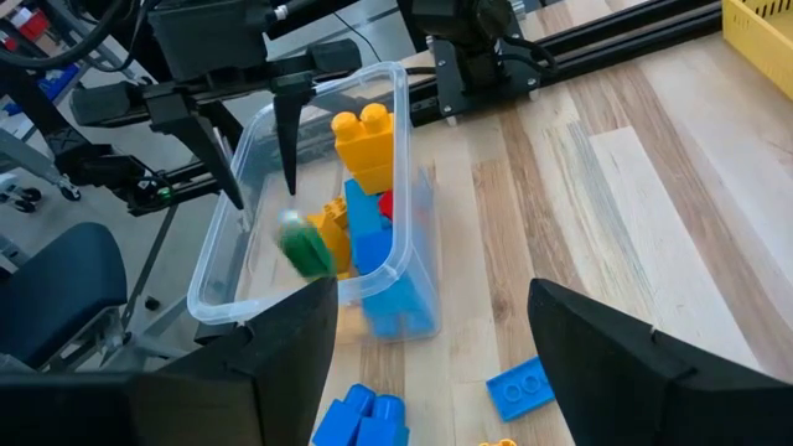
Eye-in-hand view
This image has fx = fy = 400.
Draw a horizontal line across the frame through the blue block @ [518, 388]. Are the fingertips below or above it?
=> Above
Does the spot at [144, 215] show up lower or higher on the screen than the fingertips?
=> Higher
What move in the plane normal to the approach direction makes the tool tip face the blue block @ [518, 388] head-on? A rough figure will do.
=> 8 centimeters right / 18 centimeters down
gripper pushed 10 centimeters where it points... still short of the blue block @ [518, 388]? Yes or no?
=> Yes
